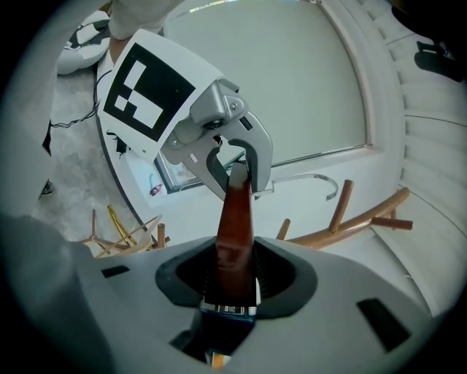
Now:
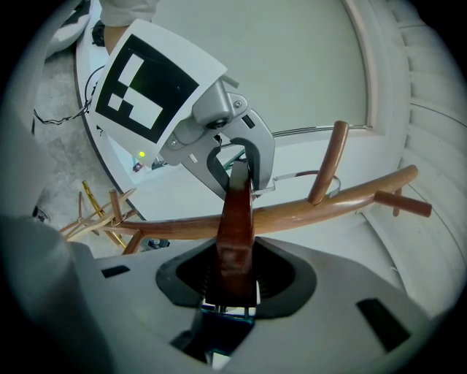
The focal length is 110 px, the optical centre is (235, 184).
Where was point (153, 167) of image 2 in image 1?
[169, 191]
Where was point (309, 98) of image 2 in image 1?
[313, 127]
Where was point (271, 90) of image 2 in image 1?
[281, 123]
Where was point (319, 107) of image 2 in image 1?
[323, 134]
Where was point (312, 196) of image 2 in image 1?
[331, 225]
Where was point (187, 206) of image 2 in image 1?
[203, 230]
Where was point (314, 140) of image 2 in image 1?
[321, 167]
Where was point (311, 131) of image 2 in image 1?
[317, 157]
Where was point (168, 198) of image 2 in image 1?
[184, 222]
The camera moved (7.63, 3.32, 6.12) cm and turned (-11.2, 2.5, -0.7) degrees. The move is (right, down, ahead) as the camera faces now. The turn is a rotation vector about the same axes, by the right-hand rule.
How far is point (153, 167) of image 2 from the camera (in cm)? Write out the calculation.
In image 1: (169, 191)
Lens distortion: too large to triangulate
Depth: about 91.3 cm
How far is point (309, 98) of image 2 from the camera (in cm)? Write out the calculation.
In image 1: (313, 127)
Lens distortion: too large to triangulate
Depth: about 57.4 cm
